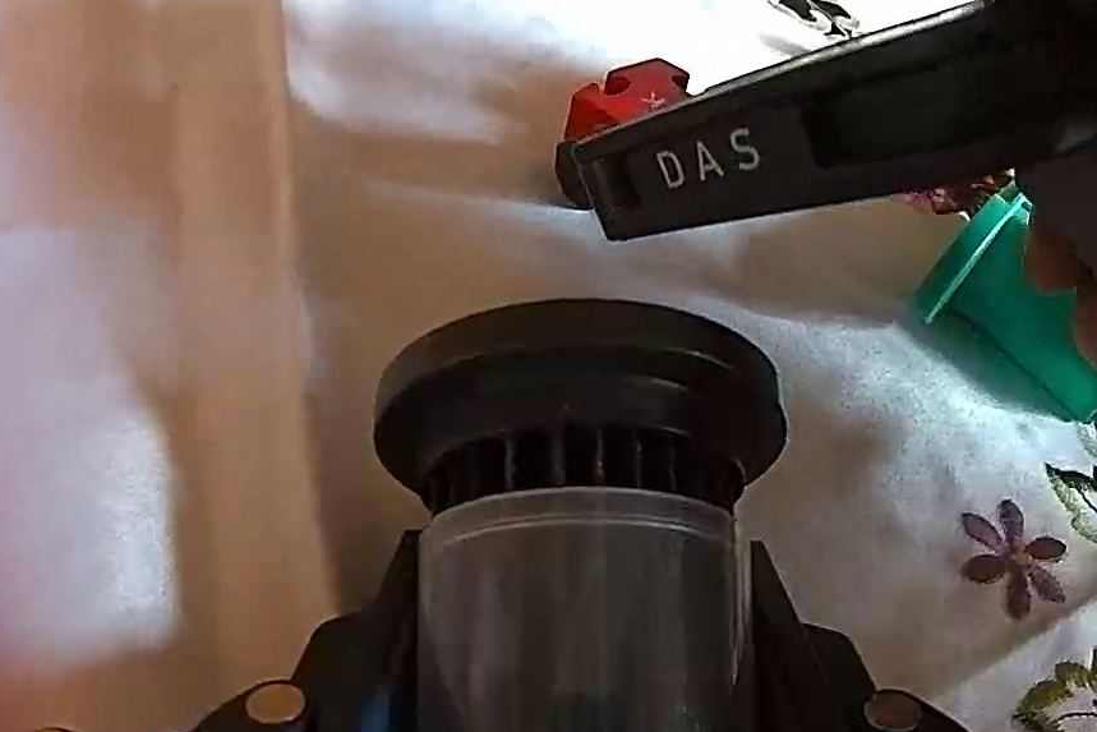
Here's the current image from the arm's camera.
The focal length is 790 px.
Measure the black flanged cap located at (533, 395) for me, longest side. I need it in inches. 2.1
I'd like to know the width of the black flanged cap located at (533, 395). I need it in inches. 0.9
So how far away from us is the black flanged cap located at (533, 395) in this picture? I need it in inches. 3.7
